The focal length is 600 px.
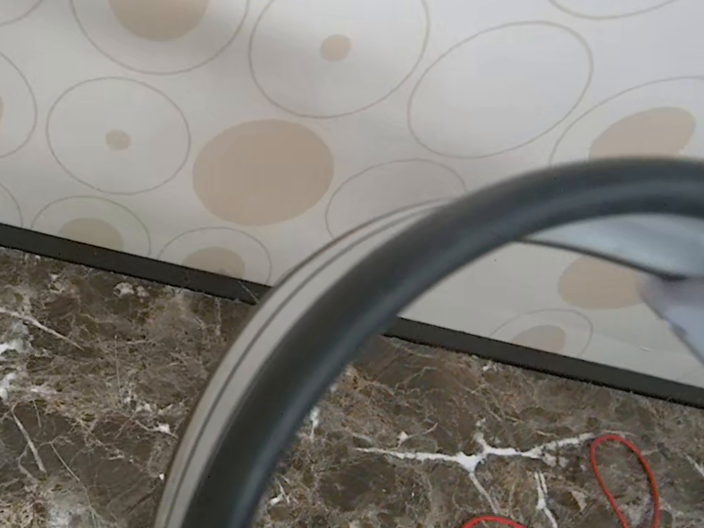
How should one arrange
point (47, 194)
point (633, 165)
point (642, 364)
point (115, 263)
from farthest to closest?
point (642, 364), point (115, 263), point (47, 194), point (633, 165)

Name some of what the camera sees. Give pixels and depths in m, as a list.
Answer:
- white headset (254,385): 0.071 m

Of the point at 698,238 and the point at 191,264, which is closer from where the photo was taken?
the point at 698,238

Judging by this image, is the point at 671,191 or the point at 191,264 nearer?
the point at 671,191

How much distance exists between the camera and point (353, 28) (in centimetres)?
37.2

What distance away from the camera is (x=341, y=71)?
0.396m

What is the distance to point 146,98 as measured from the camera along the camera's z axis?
1.254ft

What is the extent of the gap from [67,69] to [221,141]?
0.383 ft

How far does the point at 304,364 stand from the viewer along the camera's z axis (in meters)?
0.072

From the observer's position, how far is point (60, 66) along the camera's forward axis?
1.146ft

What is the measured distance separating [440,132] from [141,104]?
205 mm

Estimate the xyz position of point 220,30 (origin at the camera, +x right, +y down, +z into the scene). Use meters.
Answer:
(-0.079, -0.131, 0.355)

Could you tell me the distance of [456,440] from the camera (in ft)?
1.789

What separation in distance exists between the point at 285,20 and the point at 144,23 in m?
0.083

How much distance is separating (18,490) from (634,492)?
20.40 inches

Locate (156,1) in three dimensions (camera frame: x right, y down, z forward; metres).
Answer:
(-0.111, -0.142, 0.331)

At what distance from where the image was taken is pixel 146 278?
47.2 centimetres

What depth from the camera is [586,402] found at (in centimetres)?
64.7
